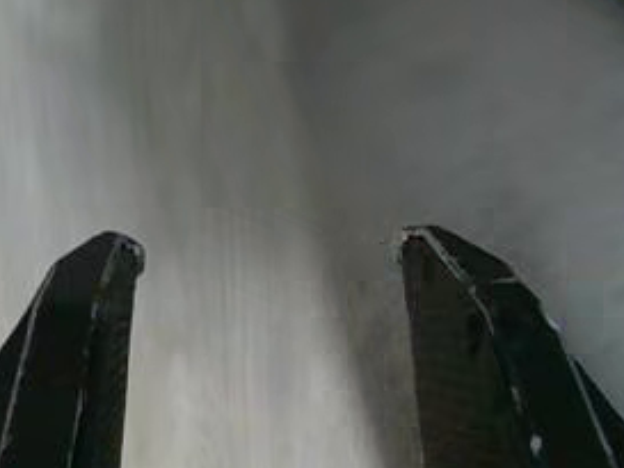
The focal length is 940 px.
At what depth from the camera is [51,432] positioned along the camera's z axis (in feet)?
0.240

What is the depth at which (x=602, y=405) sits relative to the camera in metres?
0.080

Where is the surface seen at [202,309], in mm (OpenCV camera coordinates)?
(-73, 49, 611)

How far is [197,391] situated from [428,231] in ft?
1.787

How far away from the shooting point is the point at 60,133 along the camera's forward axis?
0.571 m

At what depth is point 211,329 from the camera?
61.6cm

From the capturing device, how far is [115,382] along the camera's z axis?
3.47 inches

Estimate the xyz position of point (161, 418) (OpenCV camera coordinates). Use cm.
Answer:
(-10.4, 12.6, 64.0)

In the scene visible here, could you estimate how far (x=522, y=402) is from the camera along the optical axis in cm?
7.9

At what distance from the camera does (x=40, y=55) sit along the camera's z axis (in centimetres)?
55.3

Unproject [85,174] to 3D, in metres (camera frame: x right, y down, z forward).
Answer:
(-0.144, -0.038, 0.580)

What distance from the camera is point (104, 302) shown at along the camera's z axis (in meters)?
0.088

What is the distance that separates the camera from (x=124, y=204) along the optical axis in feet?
1.925
